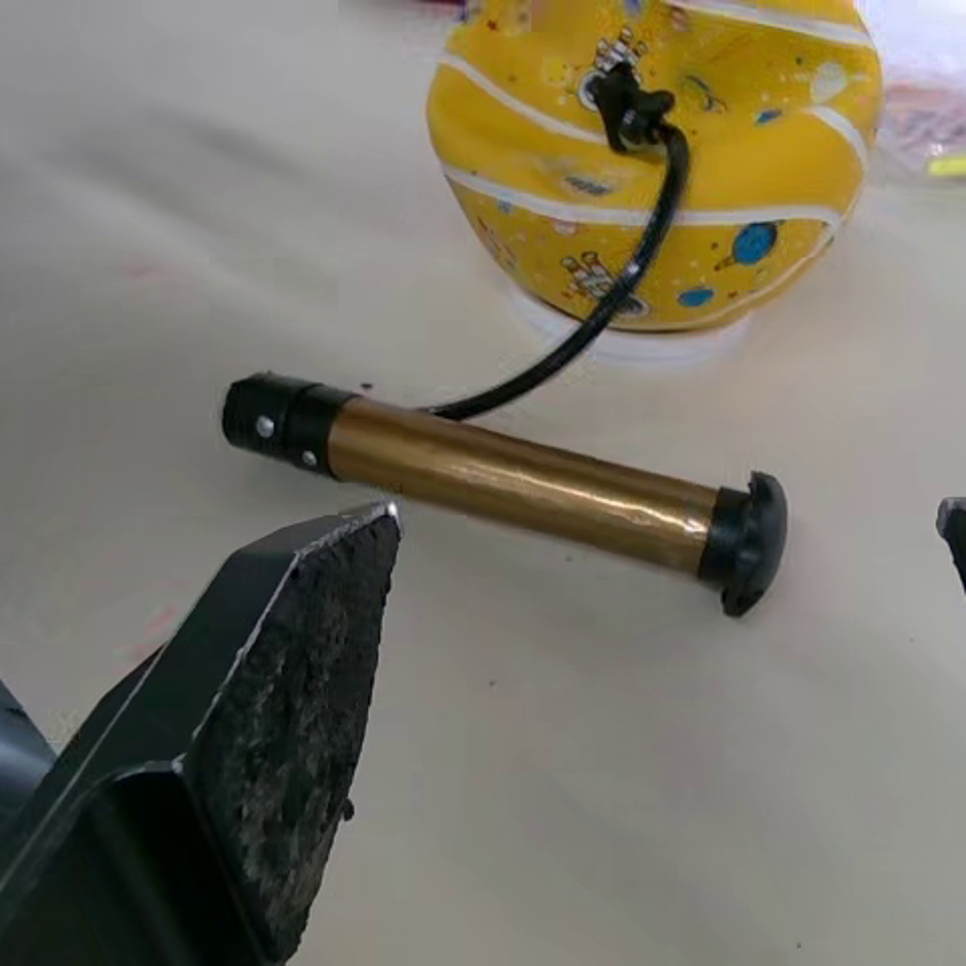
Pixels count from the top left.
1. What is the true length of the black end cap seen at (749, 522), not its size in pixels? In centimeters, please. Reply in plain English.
It's about 4.8 cm long.
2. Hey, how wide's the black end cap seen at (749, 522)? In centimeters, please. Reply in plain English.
Looks like 2.3 cm.
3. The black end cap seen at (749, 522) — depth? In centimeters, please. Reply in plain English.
About 25.0 cm.
